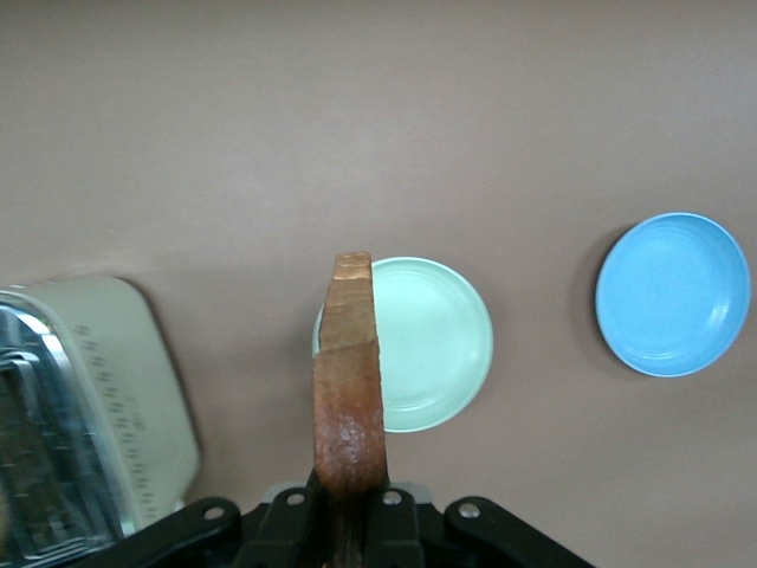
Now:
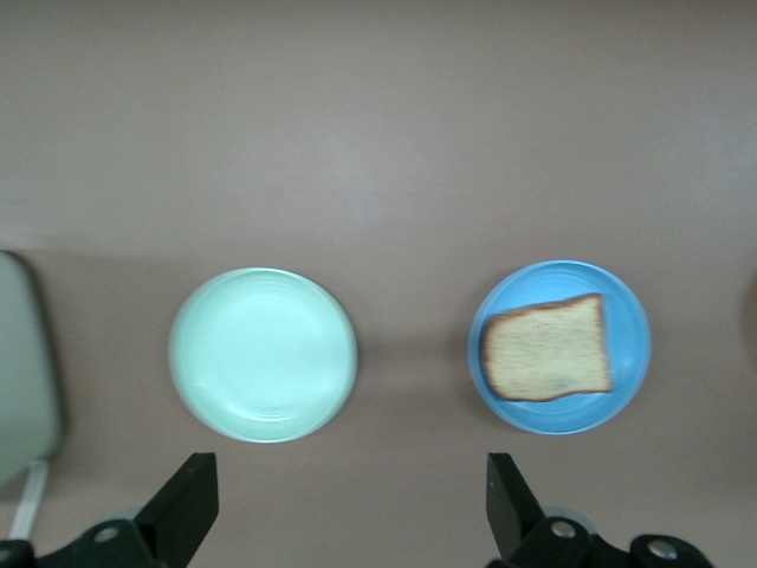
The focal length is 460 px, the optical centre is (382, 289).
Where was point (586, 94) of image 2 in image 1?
[665, 55]
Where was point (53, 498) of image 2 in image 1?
hidden
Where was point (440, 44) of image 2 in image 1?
[531, 20]
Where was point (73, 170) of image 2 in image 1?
[178, 183]
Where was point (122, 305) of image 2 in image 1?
[245, 317]
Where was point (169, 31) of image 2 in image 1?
[265, 28]
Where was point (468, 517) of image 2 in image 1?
[600, 467]
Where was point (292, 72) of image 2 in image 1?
[394, 60]
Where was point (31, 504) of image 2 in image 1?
hidden
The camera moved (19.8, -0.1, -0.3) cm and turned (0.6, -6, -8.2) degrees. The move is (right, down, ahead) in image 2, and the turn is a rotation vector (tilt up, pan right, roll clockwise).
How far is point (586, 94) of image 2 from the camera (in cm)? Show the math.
Same point in image 1: (665, 55)
Lens distortion: small
With the camera's turn undone = (665, 55) rotated by (-0.6, 6, 8.2) degrees = (768, 92)
Shift in x = 768 - 586 = 182 px
Pixels from centre = 768 - 382 = 386 px
Depth = (focal length * move right - pixels from centre * move ahead) / shift = (460 * 19.8 - 386 * (-0.3)) / 182 = (9108 - (-115.8)) / 182 = 9223.8 / 182 = 50.7 cm
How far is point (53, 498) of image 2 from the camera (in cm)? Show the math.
Same point in image 1: hidden, so can't triangulate
Depth by eye ~ 55.1 cm
